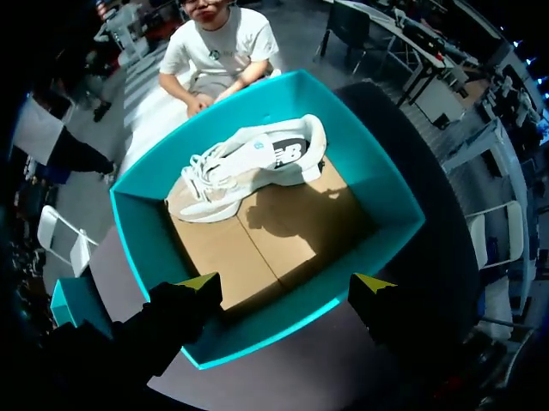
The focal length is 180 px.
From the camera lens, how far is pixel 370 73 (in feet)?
4.56

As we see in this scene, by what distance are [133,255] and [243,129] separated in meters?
0.23

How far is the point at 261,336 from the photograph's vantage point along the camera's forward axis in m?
0.17

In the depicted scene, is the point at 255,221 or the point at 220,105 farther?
the point at 255,221

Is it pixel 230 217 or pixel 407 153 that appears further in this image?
pixel 407 153

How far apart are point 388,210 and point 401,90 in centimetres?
210.1

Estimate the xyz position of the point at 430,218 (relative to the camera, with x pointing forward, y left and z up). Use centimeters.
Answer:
(31.9, -37.5, -2.9)

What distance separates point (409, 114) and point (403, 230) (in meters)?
1.87

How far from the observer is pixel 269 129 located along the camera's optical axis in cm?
26.4

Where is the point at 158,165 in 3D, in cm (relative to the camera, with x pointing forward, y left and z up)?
(24.3, 18.7, 6.5)

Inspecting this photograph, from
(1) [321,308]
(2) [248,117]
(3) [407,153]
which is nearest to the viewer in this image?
(1) [321,308]

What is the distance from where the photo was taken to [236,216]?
1.069 ft

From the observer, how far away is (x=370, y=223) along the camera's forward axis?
0.32 m

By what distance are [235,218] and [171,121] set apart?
1.53 m

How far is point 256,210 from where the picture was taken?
327 millimetres

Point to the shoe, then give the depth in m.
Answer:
(256,162), 0.238 m

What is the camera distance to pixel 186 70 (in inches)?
59.08

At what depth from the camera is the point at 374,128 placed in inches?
14.55
